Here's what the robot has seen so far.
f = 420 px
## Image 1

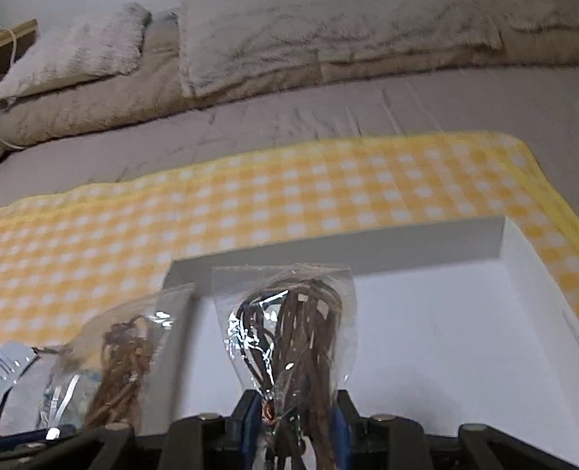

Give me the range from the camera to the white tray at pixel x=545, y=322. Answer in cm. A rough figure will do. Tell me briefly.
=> About 29 centimeters.
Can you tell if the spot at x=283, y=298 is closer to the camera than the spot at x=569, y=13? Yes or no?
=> yes
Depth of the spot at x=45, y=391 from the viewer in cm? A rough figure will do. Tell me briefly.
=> 31 centimeters.
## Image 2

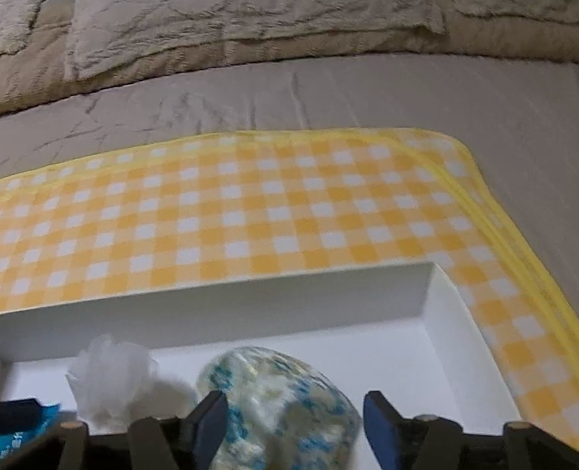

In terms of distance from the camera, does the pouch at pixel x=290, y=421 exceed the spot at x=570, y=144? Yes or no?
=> no
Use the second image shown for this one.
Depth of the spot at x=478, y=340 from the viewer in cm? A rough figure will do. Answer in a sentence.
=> That's 20 centimeters.
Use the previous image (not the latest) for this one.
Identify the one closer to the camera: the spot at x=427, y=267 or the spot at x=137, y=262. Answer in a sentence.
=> The closer one is the spot at x=427, y=267.
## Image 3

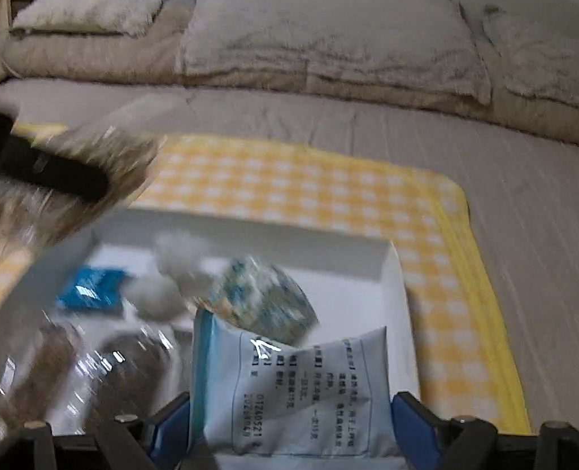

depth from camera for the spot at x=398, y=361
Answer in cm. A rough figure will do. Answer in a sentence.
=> The depth is 30 centimeters.
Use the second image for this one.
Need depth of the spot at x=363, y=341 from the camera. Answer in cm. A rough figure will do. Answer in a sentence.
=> The depth is 26 centimeters.
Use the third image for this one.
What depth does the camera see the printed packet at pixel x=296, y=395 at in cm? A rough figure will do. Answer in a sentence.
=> The printed packet at pixel x=296, y=395 sits about 12 centimeters away.
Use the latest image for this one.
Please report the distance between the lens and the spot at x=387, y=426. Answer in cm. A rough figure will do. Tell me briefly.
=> Maybe 12 centimeters.
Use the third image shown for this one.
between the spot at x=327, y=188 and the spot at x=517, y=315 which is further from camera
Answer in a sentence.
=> The spot at x=327, y=188 is farther.
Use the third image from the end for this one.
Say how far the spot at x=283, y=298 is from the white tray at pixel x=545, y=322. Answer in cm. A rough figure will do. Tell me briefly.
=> roughly 26 centimeters
